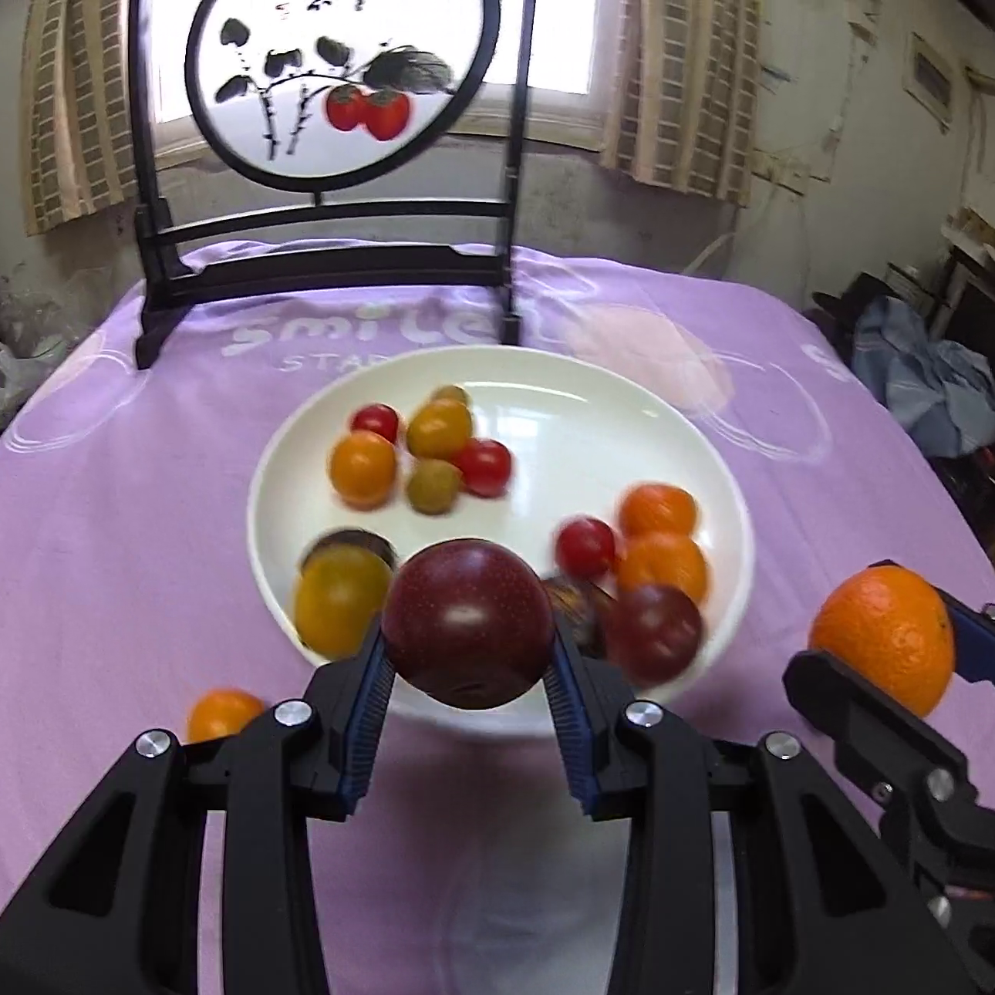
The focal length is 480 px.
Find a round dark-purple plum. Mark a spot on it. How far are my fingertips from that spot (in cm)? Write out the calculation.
Where the fingertips would meet: at (466, 631), depth ≈ 13.1 cm
Round dark-purple plum: at (470, 622), depth ≈ 9.6 cm
Ahead = object depth - fingertip depth = 9.6 - 13.1 = -3.5 cm
Right of the fingertips ≈ 0.1 cm
Down from the fingertips ≈ -1.1 cm
Distance = √(ahead² + right² + down²) = √((-3.5)² + 0.1² + (-1.1)²) = 3.7 cm
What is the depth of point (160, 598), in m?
0.20
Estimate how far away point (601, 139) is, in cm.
74.5
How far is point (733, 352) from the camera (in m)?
0.40
